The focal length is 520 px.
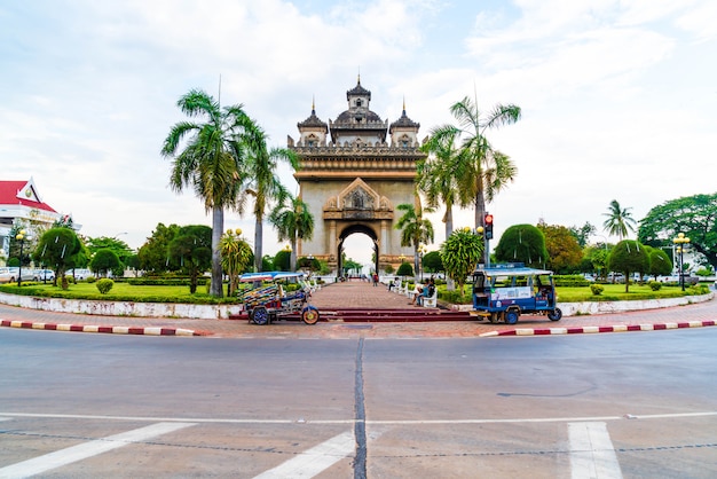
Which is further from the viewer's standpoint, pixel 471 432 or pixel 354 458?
pixel 471 432

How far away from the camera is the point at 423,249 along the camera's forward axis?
39938 mm

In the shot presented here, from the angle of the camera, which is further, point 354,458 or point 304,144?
point 304,144

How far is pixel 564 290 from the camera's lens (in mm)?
30359

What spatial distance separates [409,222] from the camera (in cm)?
4525

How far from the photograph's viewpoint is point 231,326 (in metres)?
15.9

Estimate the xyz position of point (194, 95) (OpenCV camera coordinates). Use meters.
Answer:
(-6.15, -5.38, 19.42)

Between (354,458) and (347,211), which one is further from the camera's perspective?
(347,211)

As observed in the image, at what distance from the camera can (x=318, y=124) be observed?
6450 cm

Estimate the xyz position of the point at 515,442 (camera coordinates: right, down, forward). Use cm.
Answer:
(143, 185, 473)

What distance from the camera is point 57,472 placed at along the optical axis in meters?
3.91

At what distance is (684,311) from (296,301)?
15.9 metres

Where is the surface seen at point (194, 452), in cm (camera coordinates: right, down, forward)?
(-141, 182, 444)

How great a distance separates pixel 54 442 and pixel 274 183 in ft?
75.7

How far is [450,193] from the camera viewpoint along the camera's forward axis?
2427cm

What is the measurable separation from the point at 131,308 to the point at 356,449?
15813mm

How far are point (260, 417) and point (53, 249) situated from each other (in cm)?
2727

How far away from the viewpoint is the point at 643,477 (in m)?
3.89

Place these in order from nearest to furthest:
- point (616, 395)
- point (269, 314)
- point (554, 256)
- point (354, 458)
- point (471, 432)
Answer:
point (354, 458) < point (471, 432) < point (616, 395) < point (269, 314) < point (554, 256)

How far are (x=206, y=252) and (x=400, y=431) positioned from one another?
77.0 feet

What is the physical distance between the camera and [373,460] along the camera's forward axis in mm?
4250

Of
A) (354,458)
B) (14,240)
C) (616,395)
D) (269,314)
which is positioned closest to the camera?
(354,458)

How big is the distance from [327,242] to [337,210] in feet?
12.7
